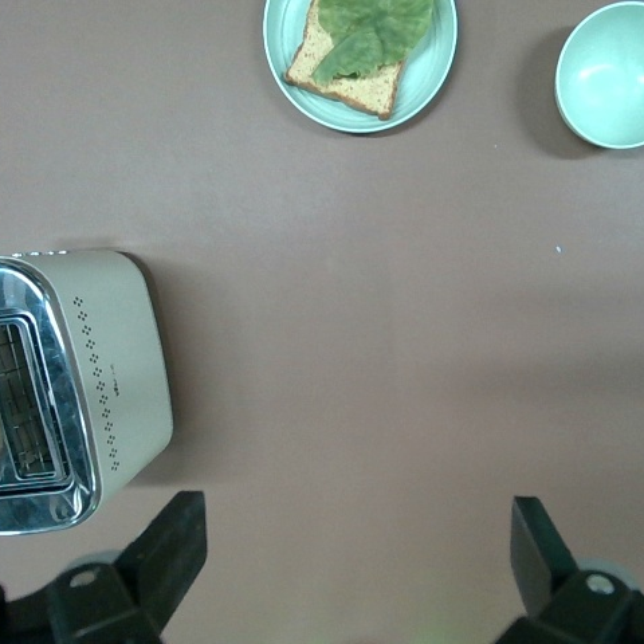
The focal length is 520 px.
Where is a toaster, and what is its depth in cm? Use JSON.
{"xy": [58, 329], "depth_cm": 43.6}
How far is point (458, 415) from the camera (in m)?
0.625
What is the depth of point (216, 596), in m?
0.678
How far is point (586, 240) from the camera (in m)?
0.584
